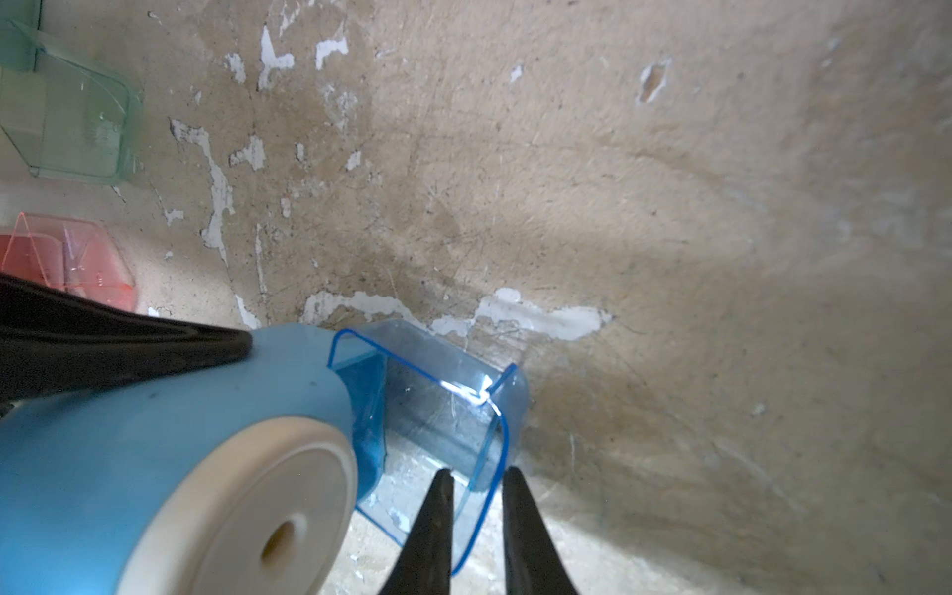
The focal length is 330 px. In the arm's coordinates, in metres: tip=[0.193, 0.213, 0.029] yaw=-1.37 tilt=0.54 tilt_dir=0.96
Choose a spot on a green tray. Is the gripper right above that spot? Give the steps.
Green tray: at (78, 117)
Spot straight below the gripper: (499, 449)
Error right in the picture ≈ -0.244 m
Error up in the picture ≈ 0.135 m
Picture right, in the arm's axes = (cos(yaw), sin(yaw)) = (cos(-1.37), sin(-1.37)) = (0.199, -0.980)
Picture up, in the arm's axes = (-sin(yaw), cos(yaw)) = (0.980, 0.199)
Move = error right · picture right + error up · picture up = -0.244 · (0.199, -0.980) + 0.135 · (0.980, 0.199) = (0.084, 0.266) m
New position = tip + move = (0.193, 0.213) + (0.084, 0.266) = (0.277, 0.479) m
Distance to move = √(0.084² + 0.266²) = 0.279 m
Lined up (within 0.02 m)? 0.279 ≥ 0.02, so no
